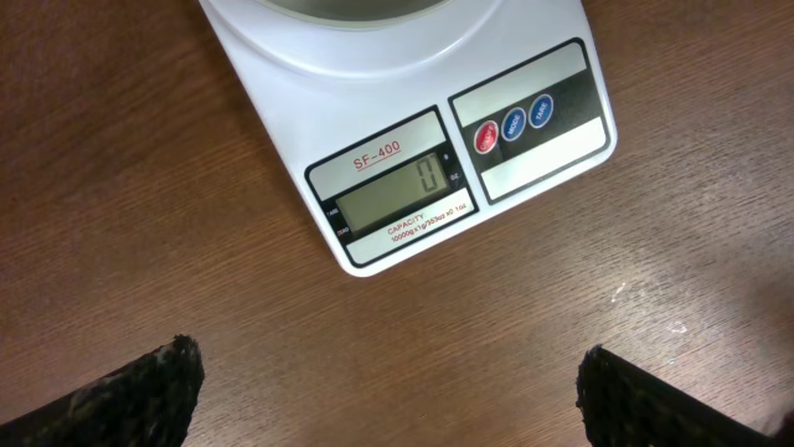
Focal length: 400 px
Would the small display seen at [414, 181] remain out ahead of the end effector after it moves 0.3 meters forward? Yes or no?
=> No
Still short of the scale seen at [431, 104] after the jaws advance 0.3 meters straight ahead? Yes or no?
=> No
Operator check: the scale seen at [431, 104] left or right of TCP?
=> right
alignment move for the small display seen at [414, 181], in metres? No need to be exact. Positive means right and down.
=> (0.01, -0.01)
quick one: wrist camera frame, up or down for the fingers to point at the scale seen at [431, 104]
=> up
